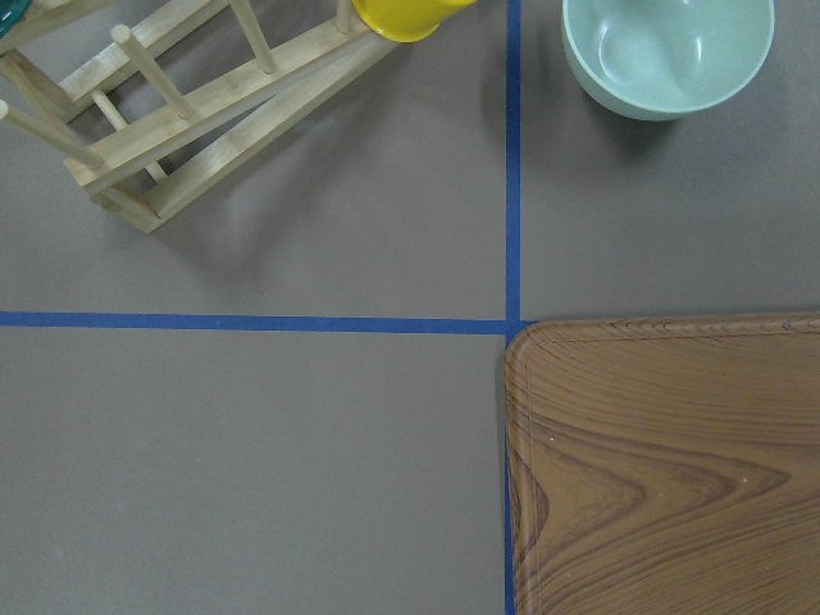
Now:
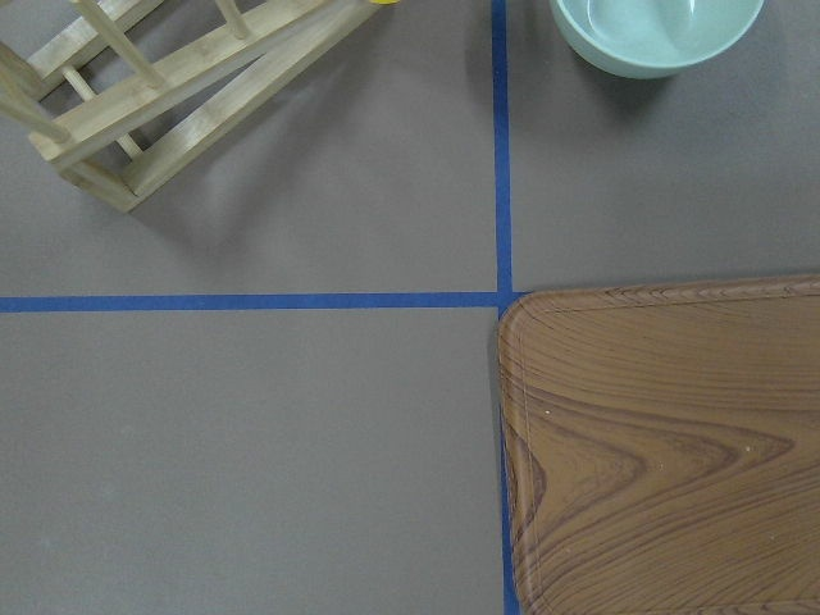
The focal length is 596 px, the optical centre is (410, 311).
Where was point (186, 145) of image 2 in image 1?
[209, 170]
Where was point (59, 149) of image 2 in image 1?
[92, 175]
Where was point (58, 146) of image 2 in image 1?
[91, 172]
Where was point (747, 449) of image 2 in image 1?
[744, 480]
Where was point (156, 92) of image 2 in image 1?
[187, 123]
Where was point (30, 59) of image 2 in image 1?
[61, 83]
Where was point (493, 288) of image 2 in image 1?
[502, 317]
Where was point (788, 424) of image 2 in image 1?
[784, 457]
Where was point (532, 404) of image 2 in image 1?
[537, 430]
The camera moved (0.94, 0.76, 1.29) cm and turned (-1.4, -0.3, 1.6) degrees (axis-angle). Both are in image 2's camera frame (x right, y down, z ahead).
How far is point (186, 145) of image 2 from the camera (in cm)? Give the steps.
Match in image 1: (209, 170)
Lens distortion: small
Without the rotation = (209, 170) rotated by (1.4, 0.3, -1.6) degrees = (207, 160)
Shift in x = 207 − 186 = 21 px
Pixels from centre = 207 − 410 = -203 px
Depth = (focal length × move right − pixels from centre × move ahead) / shift = (596 × 0.94 − (-203) × 1.29) / 21 = (560.24 − (-261.87)) / 21 = 822.11 / 21 = 39.1 cm
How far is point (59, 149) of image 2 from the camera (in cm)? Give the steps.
Match in image 1: (92, 175)
Lens distortion: small
Without the rotation = (92, 175) rotated by (1.4, 0.3, -1.6) degrees = (90, 169)
Shift in x = 90 − 59 = 31 px
Pixels from centre = 90 − 410 = -320 px
Depth = (focal length × move right − pixels from centre × move ahead) / shift = (596 × 0.94 − (-320) × 1.29) / 31 = (560.24 − (-412.8)) / 31 = 973.04 / 31 = 31.4 cm
